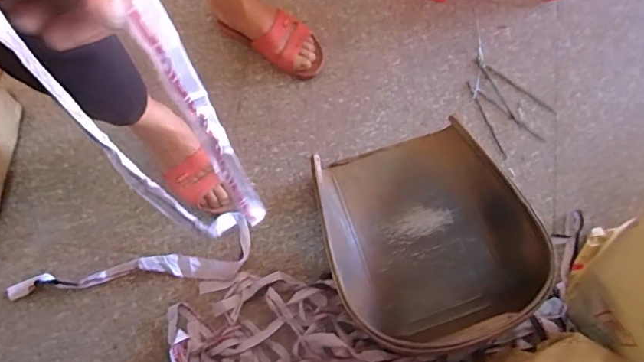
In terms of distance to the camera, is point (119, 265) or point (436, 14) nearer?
point (119, 265)

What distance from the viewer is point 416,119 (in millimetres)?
867

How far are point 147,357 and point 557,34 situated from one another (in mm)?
990

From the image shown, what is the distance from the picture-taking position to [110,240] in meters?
0.808

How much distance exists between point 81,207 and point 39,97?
23.7 centimetres

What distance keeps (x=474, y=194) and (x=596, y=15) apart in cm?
48.6

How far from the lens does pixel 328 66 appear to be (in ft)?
3.014

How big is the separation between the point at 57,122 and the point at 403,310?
72.6cm

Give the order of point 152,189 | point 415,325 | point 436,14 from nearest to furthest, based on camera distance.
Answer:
1. point 152,189
2. point 415,325
3. point 436,14

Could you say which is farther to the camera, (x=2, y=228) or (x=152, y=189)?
(x=2, y=228)

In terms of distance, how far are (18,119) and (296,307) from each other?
61.2 cm

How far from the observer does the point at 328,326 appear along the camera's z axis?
734mm

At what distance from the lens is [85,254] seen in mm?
802

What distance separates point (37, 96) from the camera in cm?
89.7

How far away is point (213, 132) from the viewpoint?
37.5 cm

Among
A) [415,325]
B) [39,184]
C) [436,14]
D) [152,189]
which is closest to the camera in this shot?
[152,189]

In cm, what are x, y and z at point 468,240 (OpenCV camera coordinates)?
(26.2, 10.8, 79.6)

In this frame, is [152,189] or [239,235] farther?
[239,235]

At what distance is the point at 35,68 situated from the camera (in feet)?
1.122

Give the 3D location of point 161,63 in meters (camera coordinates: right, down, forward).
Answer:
(-0.094, -0.069, 0.280)

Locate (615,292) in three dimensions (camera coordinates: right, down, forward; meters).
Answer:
(0.409, 0.156, 0.605)

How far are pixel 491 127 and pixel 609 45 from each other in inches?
12.74

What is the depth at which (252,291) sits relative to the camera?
772 millimetres
